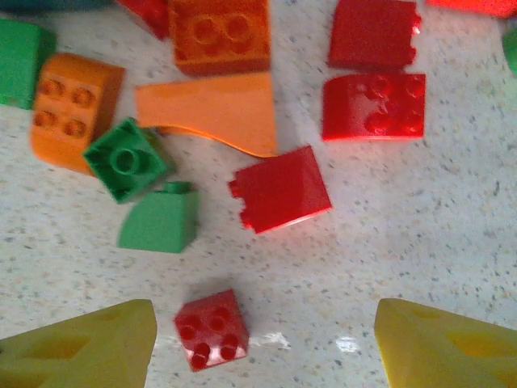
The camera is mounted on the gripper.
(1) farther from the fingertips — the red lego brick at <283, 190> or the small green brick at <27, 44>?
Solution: the small green brick
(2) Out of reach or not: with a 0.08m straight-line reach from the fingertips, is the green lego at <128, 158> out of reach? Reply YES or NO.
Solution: YES
